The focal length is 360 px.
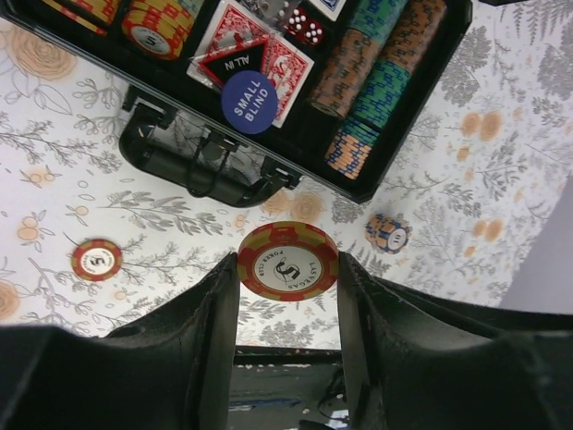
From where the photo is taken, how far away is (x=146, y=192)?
317mm

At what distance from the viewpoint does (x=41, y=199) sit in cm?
28.4

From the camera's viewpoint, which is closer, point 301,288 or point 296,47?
point 301,288

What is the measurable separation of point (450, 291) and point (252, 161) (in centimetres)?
41.8

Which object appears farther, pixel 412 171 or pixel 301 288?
pixel 412 171

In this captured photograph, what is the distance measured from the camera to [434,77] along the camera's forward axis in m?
0.346

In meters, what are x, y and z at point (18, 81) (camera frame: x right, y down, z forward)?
(-0.185, -0.092, 0.253)

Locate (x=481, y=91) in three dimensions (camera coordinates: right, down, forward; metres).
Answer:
(0.246, -0.156, 0.448)

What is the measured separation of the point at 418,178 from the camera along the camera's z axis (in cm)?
45.5

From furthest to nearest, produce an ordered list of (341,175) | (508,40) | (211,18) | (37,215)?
1. (508,40)
2. (341,175)
3. (37,215)
4. (211,18)

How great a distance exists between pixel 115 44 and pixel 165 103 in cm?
4.5

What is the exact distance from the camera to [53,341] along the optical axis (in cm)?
3.4

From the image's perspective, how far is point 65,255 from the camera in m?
0.307

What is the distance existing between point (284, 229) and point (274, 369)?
0.385m

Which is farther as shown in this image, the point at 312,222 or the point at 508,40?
the point at 508,40

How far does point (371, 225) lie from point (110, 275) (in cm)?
28.9

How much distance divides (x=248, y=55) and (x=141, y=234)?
0.591 feet

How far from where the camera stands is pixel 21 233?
0.287 metres

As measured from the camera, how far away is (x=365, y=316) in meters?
0.084

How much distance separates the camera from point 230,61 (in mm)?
276

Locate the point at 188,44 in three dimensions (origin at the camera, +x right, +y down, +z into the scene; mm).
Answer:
(-72, -125, 267)

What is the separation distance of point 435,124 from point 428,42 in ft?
0.408

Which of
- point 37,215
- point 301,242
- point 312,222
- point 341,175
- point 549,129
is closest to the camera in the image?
point 301,242
